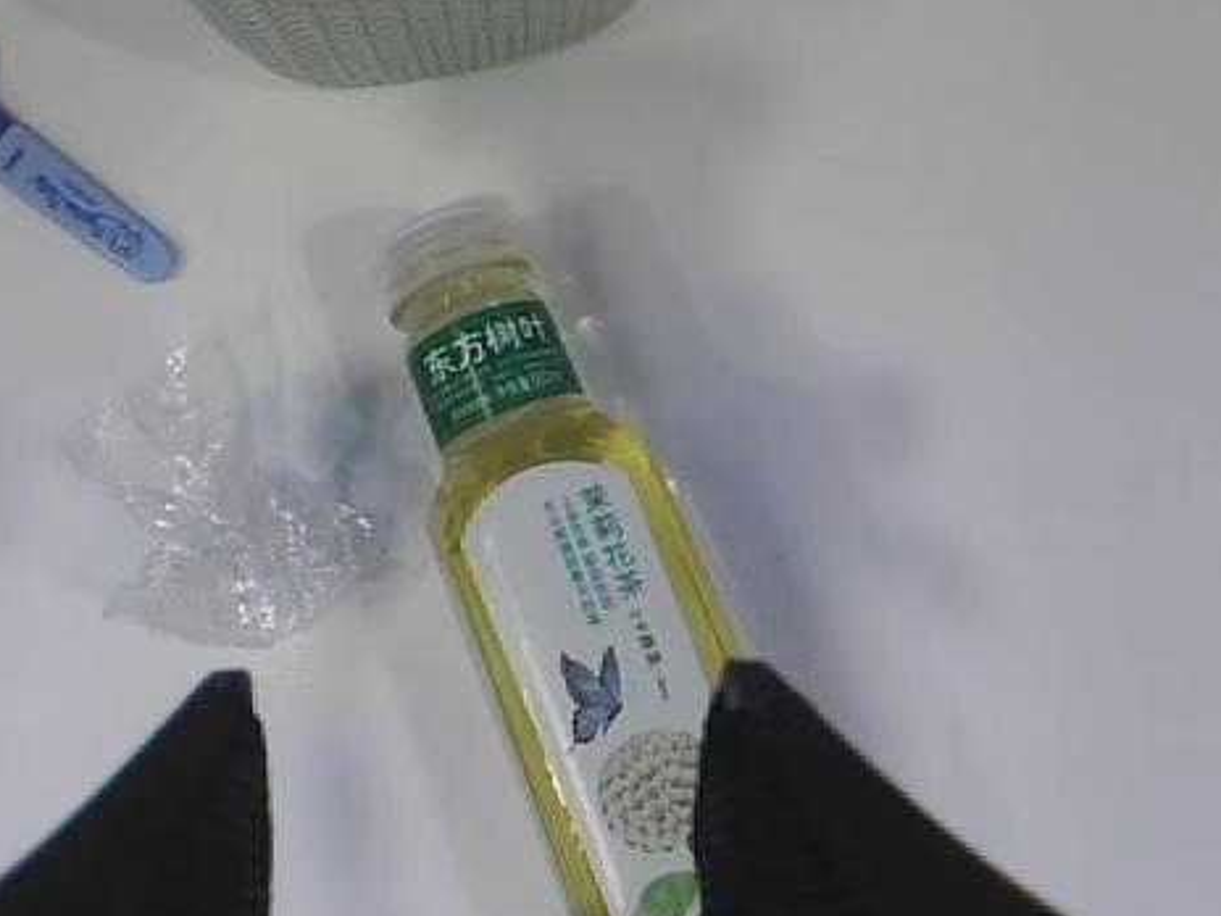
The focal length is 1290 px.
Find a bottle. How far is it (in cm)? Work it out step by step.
Location: (561, 640)
Edges: (474, 654), (705, 567)
Size in pixels = sqrt((705 - 474)**2 + (654 - 567)**2) = 247 px
True size ~ 5.9 cm
Depth = focal length * true size / size in pixels = 1290 * 5.9 / 247 = 30.8 cm
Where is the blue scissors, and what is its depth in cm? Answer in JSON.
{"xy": [11, 146], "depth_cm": 39.6}
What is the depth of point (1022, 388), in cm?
36.1
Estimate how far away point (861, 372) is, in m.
0.366
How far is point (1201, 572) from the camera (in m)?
0.347
